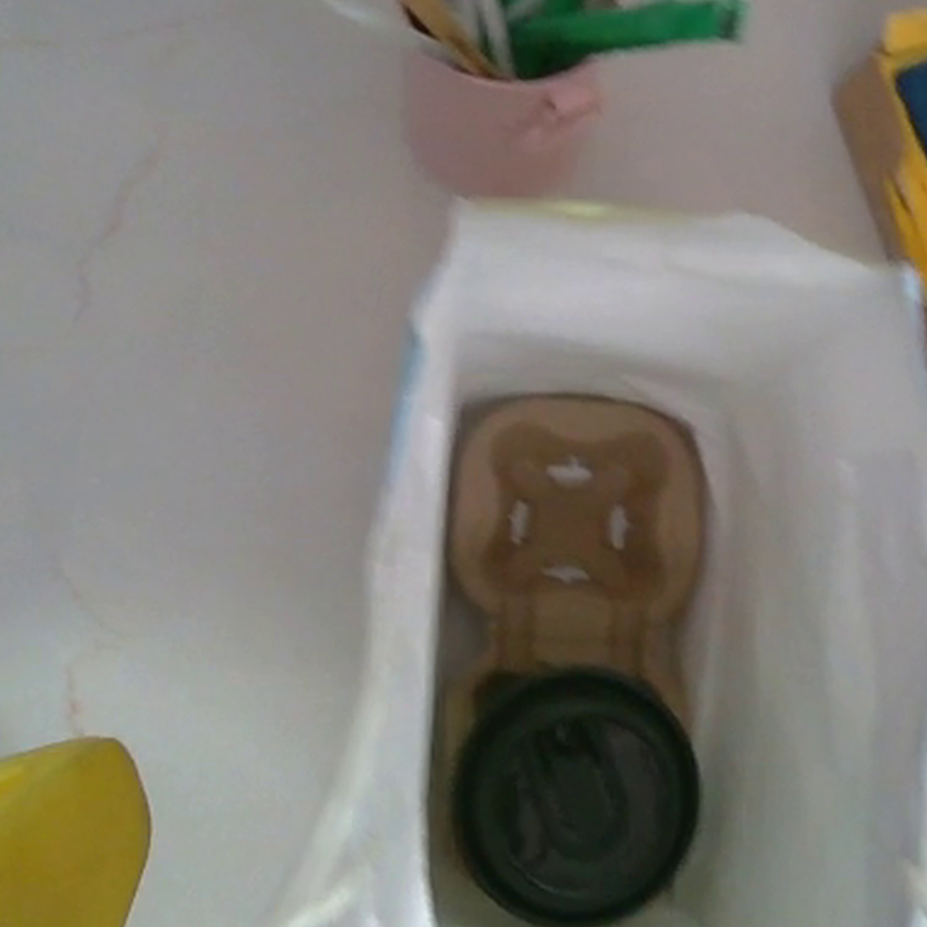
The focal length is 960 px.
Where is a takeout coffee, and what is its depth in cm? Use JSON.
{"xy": [573, 797], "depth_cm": 32.9}
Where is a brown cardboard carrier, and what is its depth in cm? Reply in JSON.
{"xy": [569, 518], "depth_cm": 46.6}
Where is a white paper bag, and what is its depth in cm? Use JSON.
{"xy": [835, 578], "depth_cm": 27.3}
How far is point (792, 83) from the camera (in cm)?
53.2
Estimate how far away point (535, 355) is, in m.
0.361
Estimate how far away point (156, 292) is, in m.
0.452
